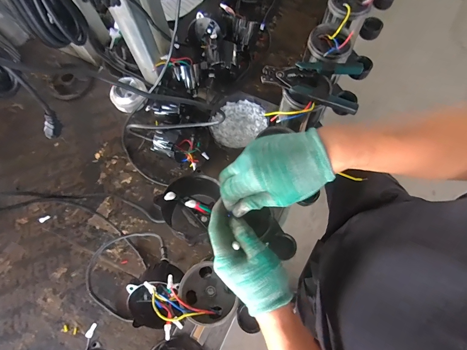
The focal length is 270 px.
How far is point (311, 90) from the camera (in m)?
0.489
